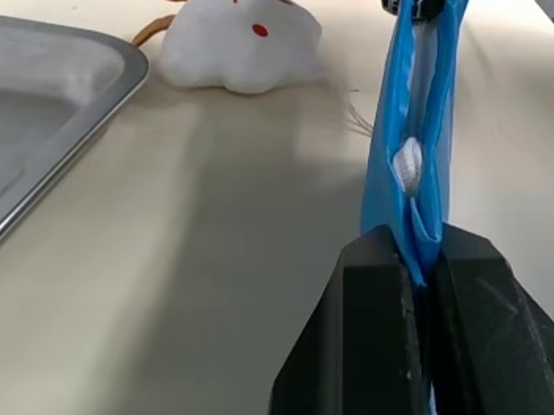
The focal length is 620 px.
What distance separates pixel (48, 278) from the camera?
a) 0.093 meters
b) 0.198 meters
b
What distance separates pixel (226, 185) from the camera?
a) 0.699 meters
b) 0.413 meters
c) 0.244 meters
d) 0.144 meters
c
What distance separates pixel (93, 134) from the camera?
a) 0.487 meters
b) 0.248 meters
b
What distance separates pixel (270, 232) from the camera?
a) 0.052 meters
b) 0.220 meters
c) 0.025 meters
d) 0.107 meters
b
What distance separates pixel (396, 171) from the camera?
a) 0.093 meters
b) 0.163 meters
a
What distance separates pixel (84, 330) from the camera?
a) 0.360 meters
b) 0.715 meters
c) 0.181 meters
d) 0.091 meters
c
